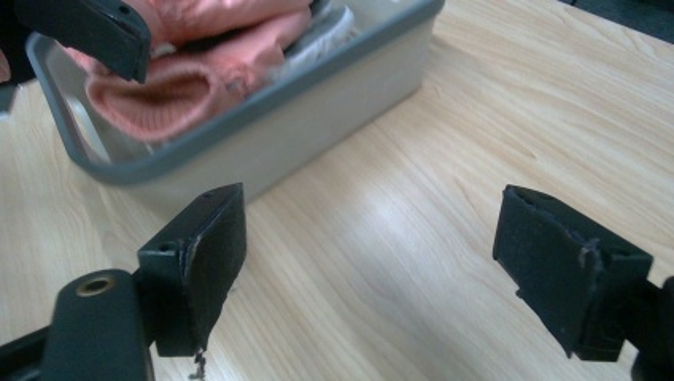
shallower of the point at (x=172, y=151) and the point at (x=248, y=240): the point at (x=172, y=151)
farther item, the point at (x=156, y=294) vs the point at (x=439, y=308): the point at (x=439, y=308)
the point at (x=558, y=115) or the point at (x=406, y=269) farther away: the point at (x=558, y=115)
measured distance the point at (x=558, y=115) to the point at (x=423, y=245): 16.2cm
camera range to the point at (x=423, y=245): 22.6cm
d(the point at (x=172, y=151), the point at (x=156, y=294)): 13.1cm
the point at (x=406, y=269) / the point at (x=248, y=240) distance: 10.9cm
